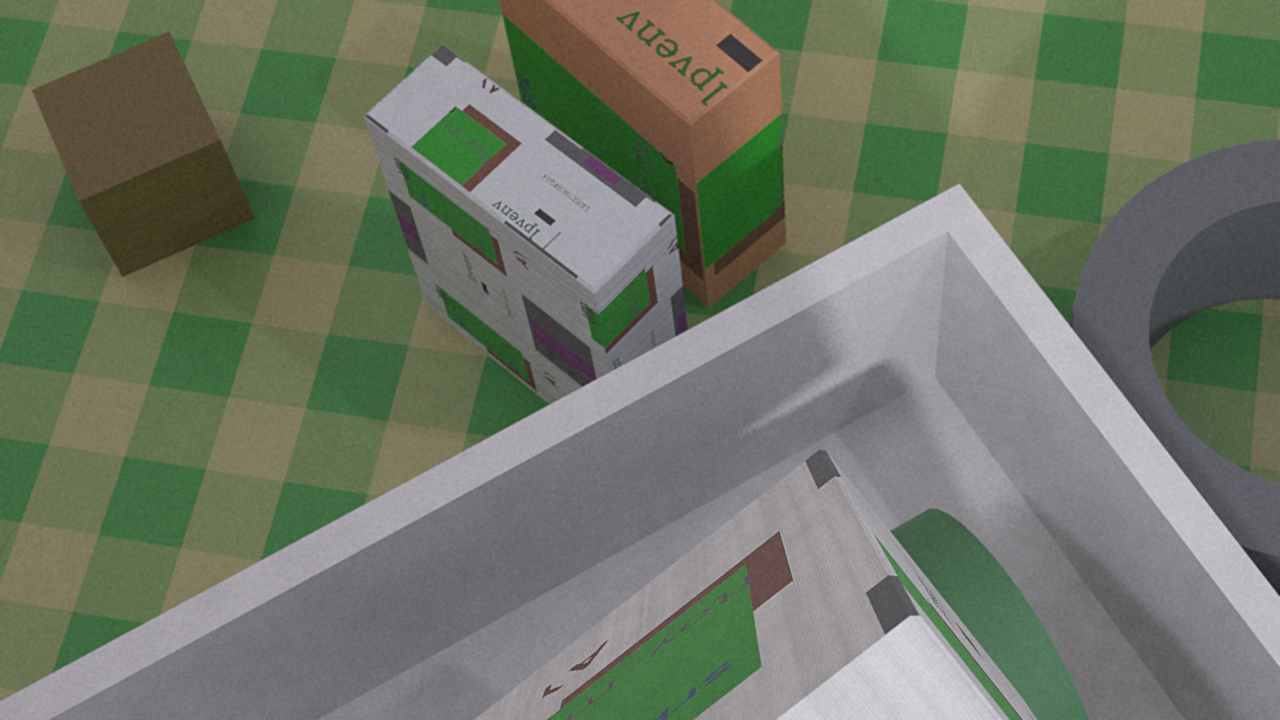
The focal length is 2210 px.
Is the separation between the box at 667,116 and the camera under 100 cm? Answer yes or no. yes
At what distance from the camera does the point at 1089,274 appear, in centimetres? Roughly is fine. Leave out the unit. 52
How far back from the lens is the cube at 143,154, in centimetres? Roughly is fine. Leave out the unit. 57
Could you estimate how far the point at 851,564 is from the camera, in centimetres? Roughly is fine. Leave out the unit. 29
